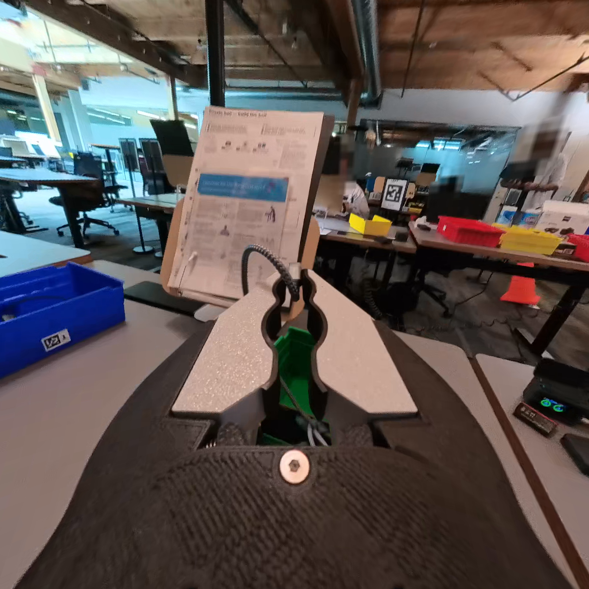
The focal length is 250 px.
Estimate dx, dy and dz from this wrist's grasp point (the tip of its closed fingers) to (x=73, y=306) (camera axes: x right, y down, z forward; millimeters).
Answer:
(-429, 37, 327)

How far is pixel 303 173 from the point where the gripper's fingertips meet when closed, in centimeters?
44.2

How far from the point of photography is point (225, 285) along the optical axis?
0.529 meters

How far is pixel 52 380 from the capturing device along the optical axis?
1.411ft

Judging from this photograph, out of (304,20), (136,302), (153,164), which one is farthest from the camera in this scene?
(304,20)

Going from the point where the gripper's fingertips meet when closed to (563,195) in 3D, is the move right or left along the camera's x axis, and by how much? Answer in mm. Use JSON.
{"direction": "right", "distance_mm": 4997}

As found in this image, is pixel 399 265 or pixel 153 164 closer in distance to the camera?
pixel 153 164

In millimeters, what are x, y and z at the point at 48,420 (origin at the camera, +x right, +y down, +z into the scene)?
(-364, 187, 366)

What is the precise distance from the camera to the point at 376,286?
2.618 metres

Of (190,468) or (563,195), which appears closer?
(190,468)

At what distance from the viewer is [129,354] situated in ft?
1.653

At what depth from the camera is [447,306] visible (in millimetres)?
2443

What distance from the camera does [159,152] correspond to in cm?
253.2

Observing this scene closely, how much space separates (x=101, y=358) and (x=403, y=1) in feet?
18.932

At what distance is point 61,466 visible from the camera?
31.6cm

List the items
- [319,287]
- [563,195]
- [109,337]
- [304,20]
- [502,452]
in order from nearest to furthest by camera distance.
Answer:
1. [319,287]
2. [502,452]
3. [109,337]
4. [304,20]
5. [563,195]

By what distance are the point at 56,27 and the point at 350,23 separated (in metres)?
5.272

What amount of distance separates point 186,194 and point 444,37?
5.559m

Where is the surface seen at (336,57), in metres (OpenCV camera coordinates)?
(0.708, -3.971, 4.147)

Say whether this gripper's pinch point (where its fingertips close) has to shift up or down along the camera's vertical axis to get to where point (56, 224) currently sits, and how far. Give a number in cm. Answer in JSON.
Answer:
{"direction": "up", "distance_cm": 101.0}

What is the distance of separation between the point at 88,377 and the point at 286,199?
50.2cm

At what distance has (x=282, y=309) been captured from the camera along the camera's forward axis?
507 mm

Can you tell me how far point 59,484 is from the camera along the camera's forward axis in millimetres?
299

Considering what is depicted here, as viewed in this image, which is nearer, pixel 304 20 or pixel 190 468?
pixel 190 468

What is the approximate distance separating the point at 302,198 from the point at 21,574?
0.610 metres

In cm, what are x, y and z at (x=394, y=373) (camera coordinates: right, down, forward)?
(3.0, 2.4, 7.3)
